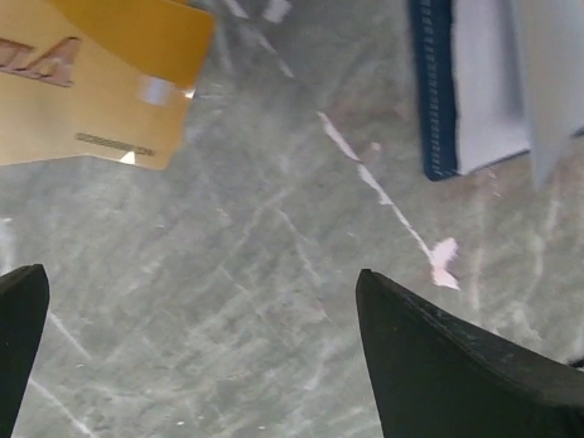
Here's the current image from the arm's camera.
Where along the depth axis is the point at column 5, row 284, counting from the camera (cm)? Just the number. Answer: 11.7
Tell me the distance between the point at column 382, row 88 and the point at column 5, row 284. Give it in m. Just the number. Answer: 0.128
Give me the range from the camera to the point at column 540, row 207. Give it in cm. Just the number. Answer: 23.1
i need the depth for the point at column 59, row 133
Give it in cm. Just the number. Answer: 16.3
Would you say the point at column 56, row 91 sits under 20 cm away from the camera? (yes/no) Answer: yes
